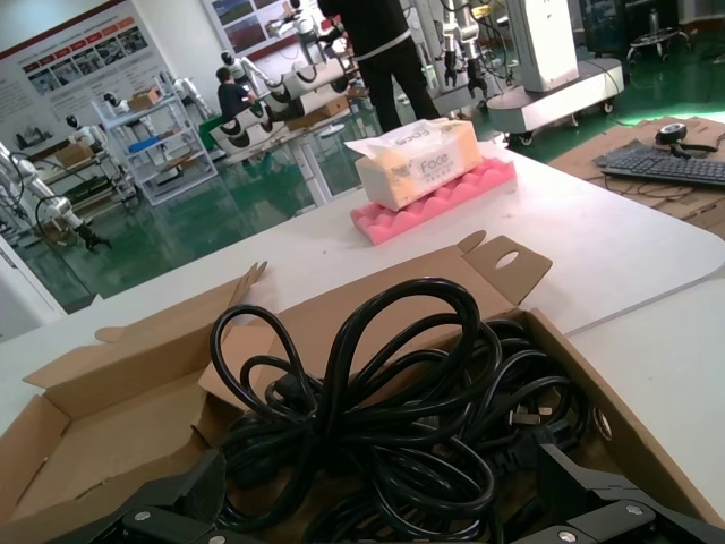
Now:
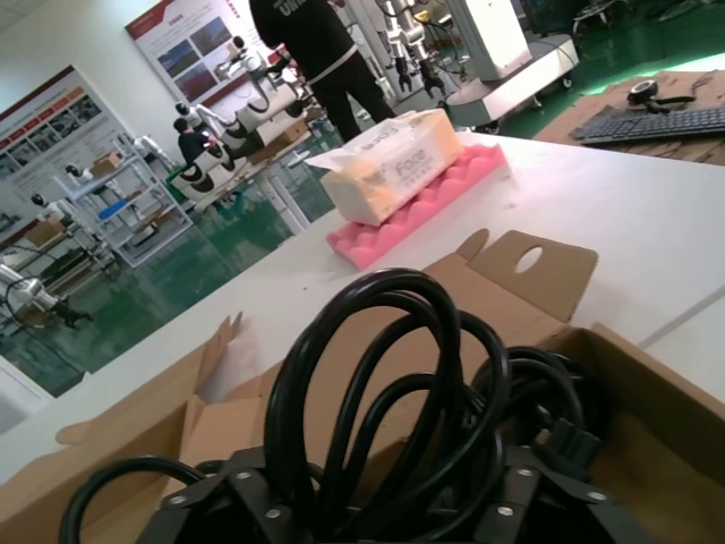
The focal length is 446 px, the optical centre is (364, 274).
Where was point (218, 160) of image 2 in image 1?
[258, 119]
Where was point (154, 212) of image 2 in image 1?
[182, 155]
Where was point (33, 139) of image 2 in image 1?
[77, 61]
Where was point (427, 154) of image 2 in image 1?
[449, 159]
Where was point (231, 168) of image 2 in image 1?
[269, 129]
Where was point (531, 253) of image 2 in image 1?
[510, 255]
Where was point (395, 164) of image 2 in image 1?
[421, 162]
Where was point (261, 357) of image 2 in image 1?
[279, 300]
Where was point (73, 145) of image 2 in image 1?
[114, 74]
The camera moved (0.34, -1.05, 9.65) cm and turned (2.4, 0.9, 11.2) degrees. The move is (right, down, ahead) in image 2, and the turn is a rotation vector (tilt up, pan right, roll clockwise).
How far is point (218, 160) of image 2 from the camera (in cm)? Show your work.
Same point in image 1: (258, 119)
Lens distortion: small
With the camera's turn undone = (258, 119) rotated by (-2.4, -0.9, -11.2) degrees = (226, 163)
Disparity in x = 226 - 218 = 8 px, too small to triangulate
Depth ≈ 188.2 cm
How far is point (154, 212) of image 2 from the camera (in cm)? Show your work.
Same point in image 1: (182, 155)
Lens distortion: small
With the camera's turn undone = (182, 155) rotated by (-2.4, -0.9, -11.2) degrees = (158, 212)
Disparity in x = 158 - 154 = 4 px, too small to triangulate
Depth ≈ 585.7 cm
